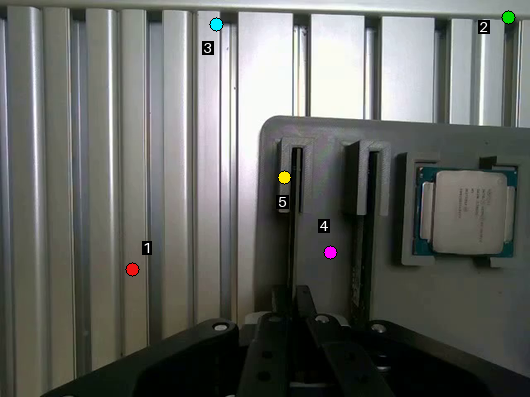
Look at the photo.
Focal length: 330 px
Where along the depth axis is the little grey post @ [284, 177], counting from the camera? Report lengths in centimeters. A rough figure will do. 15
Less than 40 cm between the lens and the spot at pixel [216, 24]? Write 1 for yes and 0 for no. 1
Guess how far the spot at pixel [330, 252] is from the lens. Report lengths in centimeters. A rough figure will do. 17
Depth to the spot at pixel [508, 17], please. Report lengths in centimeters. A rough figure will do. 18
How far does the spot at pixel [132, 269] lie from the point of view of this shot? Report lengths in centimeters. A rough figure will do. 18
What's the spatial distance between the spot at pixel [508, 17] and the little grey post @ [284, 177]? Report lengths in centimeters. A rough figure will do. 16
